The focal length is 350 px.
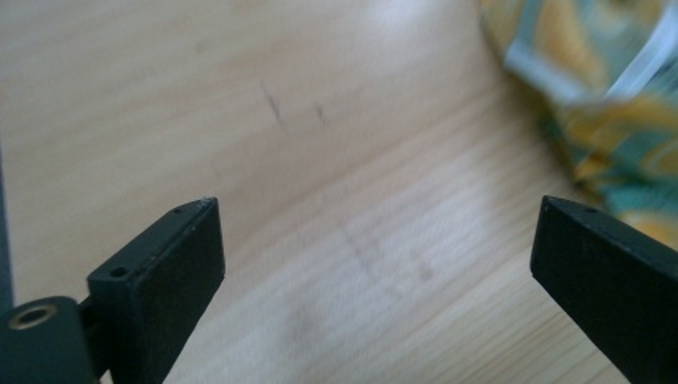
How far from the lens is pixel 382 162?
174 millimetres

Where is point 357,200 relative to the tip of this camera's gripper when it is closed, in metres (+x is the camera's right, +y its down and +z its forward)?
(-0.001, -0.003, 0.052)

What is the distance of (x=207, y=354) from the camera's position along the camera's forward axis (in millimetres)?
142

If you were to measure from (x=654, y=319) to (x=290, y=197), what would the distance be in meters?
0.136

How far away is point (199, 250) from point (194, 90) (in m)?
0.159

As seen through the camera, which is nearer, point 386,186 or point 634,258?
point 634,258

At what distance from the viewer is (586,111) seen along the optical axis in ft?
0.512

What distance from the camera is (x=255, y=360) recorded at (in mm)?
139

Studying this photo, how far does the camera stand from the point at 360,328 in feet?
0.459

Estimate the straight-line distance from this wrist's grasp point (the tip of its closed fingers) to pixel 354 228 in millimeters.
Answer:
47

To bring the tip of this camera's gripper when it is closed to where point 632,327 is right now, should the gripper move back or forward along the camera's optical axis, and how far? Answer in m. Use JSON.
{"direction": "back", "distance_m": 0.047}

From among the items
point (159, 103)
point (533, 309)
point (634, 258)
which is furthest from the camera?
point (159, 103)

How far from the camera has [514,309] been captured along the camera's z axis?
5.41 inches

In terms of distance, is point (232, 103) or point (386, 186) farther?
point (232, 103)

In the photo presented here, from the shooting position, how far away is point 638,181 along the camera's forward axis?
148 mm

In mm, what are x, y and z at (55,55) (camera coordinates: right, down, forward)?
(-196, -95, 238)

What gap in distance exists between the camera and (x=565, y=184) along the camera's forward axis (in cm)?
15.9

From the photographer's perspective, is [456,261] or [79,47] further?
[79,47]

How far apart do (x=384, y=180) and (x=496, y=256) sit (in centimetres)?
6.0

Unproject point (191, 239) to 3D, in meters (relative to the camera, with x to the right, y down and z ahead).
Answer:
(-0.033, 0.010, 0.077)

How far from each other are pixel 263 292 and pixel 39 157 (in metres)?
0.160

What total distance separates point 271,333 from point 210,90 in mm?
145

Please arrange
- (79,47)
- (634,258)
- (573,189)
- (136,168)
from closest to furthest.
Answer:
(634,258)
(573,189)
(136,168)
(79,47)

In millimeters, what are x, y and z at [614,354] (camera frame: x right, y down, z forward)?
(57, 33, 71)

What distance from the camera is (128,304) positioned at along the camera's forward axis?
0.191 feet

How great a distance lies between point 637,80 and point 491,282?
0.112m

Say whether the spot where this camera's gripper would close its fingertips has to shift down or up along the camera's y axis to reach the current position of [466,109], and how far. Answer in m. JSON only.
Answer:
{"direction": "up", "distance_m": 0.051}
